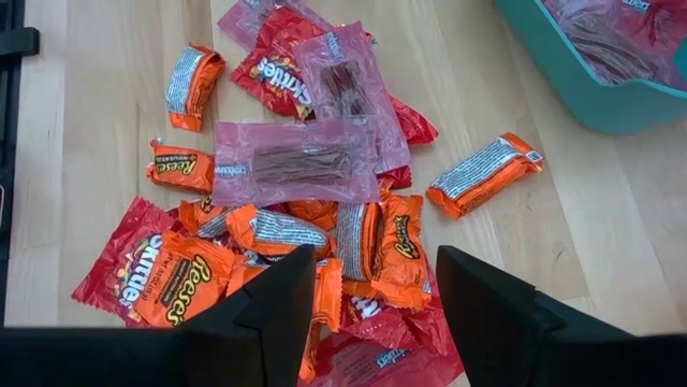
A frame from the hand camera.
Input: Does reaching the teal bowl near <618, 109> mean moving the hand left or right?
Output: The teal bowl near <618, 109>? right.
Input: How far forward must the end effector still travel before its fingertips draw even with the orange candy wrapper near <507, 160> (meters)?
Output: It's 0.124 m.
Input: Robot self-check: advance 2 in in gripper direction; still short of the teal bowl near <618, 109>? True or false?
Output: true
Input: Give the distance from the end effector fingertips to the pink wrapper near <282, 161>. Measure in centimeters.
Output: Something like 14.2 cm.
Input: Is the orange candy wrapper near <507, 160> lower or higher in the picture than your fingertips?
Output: The orange candy wrapper near <507, 160> is higher in the picture.
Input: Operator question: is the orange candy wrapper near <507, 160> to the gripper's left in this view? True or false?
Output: false
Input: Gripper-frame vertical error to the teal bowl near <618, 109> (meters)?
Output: The gripper should go 0.033 m up.
